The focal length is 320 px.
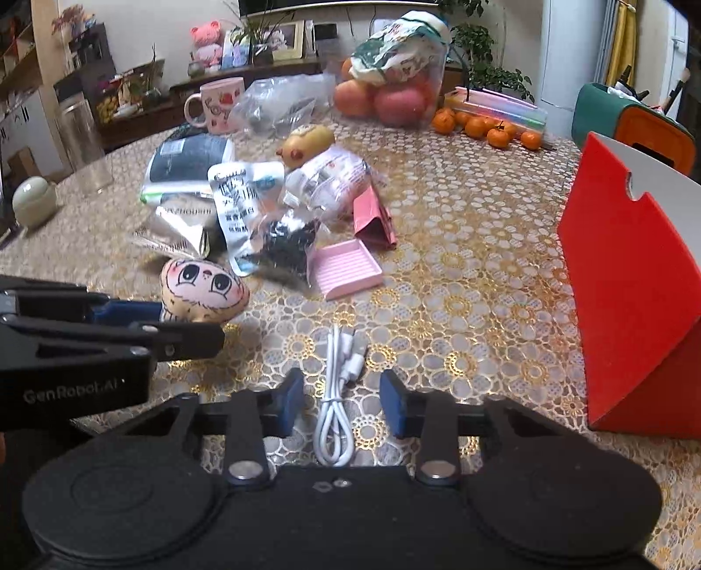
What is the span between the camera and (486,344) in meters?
0.191

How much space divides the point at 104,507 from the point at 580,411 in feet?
0.722

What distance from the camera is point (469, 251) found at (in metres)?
0.252

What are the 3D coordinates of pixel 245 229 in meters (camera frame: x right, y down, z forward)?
(-0.083, -0.059, 0.264)

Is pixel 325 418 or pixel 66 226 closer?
pixel 325 418

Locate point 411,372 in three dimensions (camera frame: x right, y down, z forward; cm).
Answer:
(3.9, 4.2, 18.2)

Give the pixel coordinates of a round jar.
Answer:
(33,200)

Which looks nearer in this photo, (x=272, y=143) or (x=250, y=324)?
(x=250, y=324)

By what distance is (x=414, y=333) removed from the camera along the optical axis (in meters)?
0.201

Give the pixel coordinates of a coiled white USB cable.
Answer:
[338, 395]

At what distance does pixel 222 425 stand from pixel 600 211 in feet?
0.854

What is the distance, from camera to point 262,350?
197 millimetres

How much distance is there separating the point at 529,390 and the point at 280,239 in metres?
0.195

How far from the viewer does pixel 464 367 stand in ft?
0.596

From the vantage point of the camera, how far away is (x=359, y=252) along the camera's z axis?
0.811 feet

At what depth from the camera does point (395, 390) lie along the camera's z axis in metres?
0.107

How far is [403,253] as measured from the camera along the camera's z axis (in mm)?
253

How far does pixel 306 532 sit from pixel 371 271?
0.200 m

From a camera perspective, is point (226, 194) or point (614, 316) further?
point (226, 194)
